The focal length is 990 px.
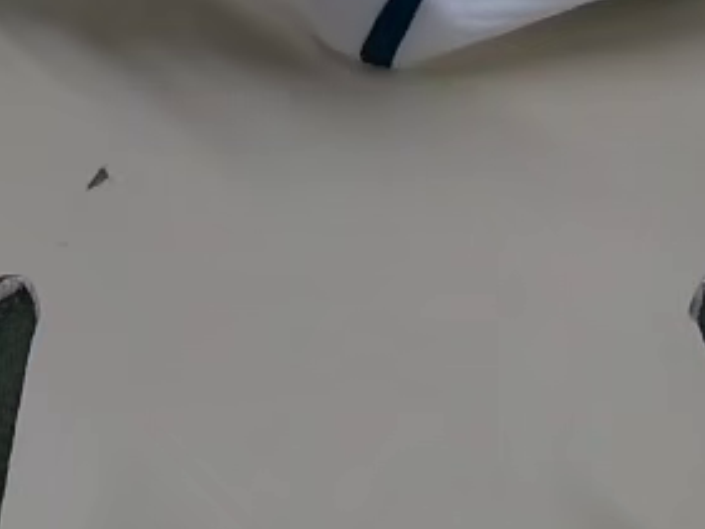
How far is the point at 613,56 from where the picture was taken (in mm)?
250

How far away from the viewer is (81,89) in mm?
226

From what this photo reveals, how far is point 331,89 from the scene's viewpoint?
0.765 feet

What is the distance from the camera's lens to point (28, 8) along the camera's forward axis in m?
0.241

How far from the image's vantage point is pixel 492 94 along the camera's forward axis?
0.777ft

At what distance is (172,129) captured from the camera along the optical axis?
8.70 inches

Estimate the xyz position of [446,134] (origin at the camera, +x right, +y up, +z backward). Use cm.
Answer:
(2.1, 3.0, -22.7)

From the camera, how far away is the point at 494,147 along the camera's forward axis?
226 mm

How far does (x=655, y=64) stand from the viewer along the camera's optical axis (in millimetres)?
249

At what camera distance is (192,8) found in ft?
0.810
